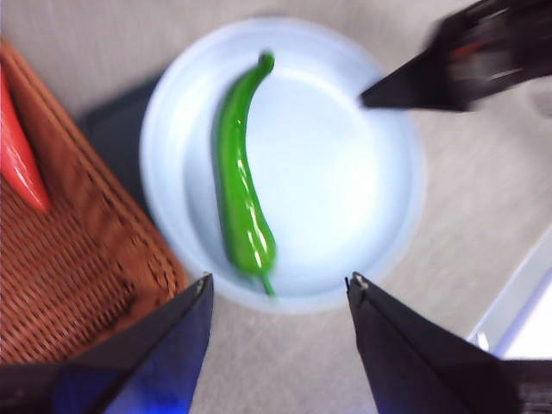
To get the brown wicker basket at pixel (x=87, y=266) to the pepper at pixel (x=18, y=166), which way does it have to go in the frame: down or up? -> up
Against the brown wicker basket at pixel (x=87, y=266), is the plate at pixel (x=338, y=170) positioned right or left in this shot? -> right
Pretend the robot grabs the plate at pixel (x=338, y=170) and brings it to the pepper at pixel (x=18, y=166). Does the gripper carry it left or right in the frame? -> left
